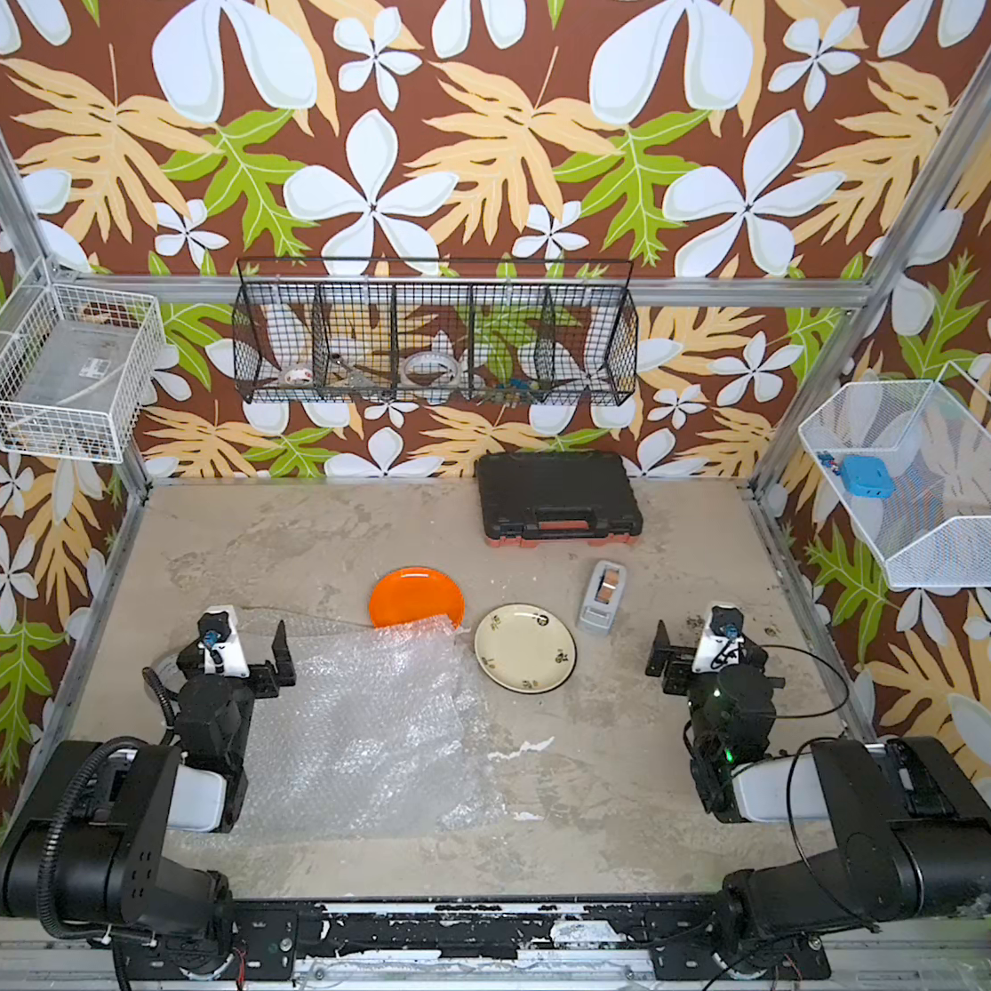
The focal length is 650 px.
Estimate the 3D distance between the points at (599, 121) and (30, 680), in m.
1.058
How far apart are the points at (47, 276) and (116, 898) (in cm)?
83.4
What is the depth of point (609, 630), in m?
1.016
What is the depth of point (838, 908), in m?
0.476
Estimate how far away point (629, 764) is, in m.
0.901
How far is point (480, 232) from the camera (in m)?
0.900
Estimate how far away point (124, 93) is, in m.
0.775
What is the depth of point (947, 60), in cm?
75.0
